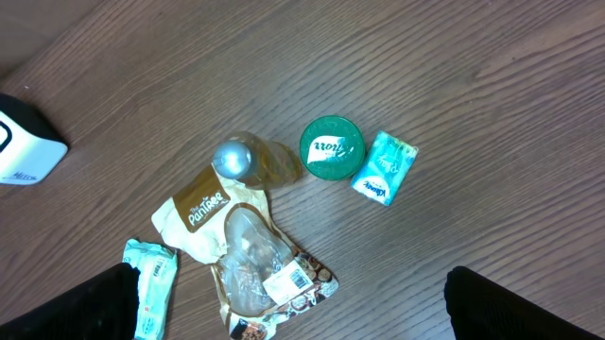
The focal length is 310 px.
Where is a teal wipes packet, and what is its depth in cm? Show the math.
Pixel: (379, 176)
Opposite edges: (368, 196), (399, 140)
Size in the image = √((399 - 368)² + (196 - 140)²) = 64 px
True size ≈ 7.3 cm
Depth = focal length × true size / size in the image = 310 × 7.3 / 64 = 35.4 cm
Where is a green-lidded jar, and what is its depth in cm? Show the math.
Pixel: (333, 146)
Opposite edges: (300, 147), (364, 147)
Size in the image = 364 - 300 = 64 px
True size ≈ 6.3 cm
Depth = focal length × true size / size in the image = 310 × 6.3 / 64 = 30.5 cm
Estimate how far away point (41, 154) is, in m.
0.424
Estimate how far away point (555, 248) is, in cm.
34.2
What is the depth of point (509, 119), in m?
0.351
